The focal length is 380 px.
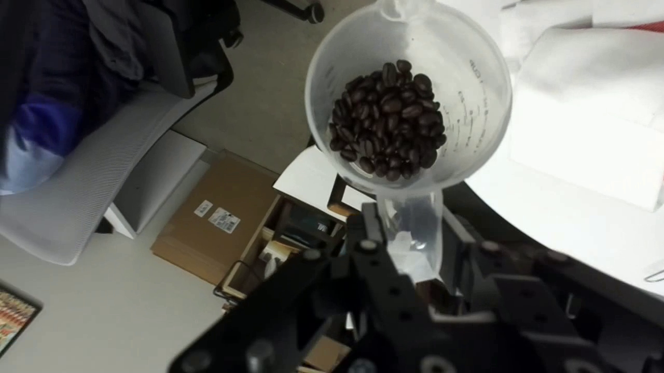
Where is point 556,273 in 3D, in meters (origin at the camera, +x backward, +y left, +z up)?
(-0.115, -0.068, -0.026)

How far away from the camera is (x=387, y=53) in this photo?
177 millimetres

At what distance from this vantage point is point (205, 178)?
2622 millimetres

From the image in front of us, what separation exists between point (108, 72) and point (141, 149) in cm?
20.6

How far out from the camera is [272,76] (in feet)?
6.068

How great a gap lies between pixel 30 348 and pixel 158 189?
3.785ft

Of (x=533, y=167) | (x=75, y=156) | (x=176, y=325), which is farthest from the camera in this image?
(x=176, y=325)

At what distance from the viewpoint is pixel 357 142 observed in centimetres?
17.6

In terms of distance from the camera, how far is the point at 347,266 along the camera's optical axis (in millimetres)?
125

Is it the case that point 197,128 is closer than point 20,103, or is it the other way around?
point 20,103

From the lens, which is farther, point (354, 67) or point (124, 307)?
point (124, 307)

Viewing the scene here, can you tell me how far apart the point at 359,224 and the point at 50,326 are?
2.850 metres

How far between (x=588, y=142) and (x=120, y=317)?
2.598 m

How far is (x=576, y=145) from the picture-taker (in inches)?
15.60

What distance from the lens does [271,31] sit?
162.3 centimetres

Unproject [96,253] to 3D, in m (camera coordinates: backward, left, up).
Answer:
(-2.491, 1.532, -0.441)

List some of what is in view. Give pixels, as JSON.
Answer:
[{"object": "clear jug", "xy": [482, 77]}]

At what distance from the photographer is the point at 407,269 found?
163mm
